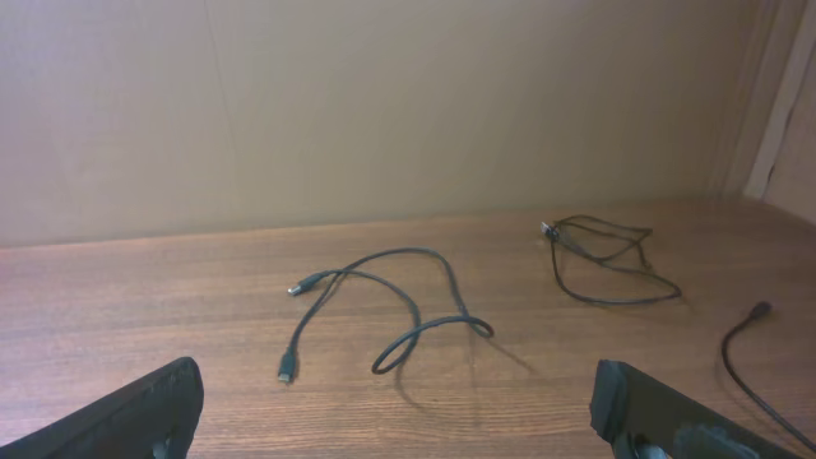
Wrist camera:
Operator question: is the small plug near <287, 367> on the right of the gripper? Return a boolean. False
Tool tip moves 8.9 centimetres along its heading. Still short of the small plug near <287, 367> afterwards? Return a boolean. True
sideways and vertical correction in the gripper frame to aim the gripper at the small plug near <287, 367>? Left by 10.3 centimetres, down by 18.9 centimetres
